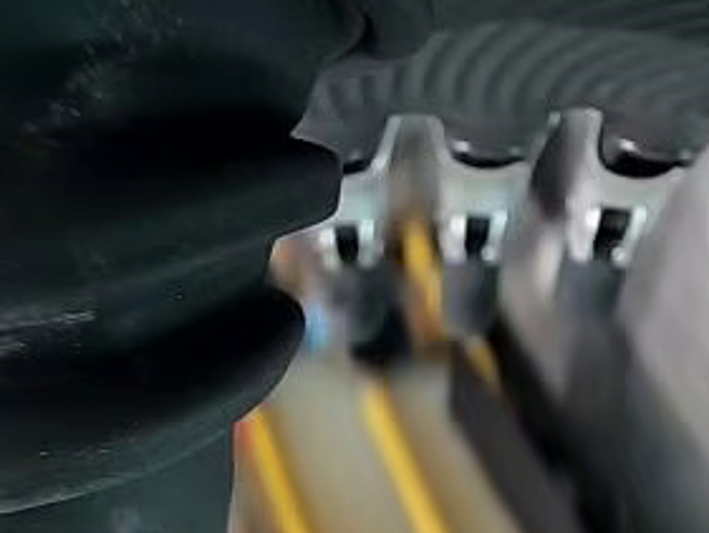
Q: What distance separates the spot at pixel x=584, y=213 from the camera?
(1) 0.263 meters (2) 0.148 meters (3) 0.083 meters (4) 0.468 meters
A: (2)
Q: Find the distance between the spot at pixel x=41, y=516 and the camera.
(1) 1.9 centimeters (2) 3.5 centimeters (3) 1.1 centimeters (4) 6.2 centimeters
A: (4)
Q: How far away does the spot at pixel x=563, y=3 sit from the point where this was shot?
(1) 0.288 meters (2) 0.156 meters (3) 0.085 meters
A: (3)
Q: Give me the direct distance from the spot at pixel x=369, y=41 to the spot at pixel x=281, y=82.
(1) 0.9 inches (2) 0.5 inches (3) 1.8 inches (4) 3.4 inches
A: (2)
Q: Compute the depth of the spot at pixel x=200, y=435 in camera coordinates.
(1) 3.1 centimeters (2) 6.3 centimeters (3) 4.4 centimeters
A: (2)
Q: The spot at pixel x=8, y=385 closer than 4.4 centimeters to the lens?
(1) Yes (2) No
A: (2)
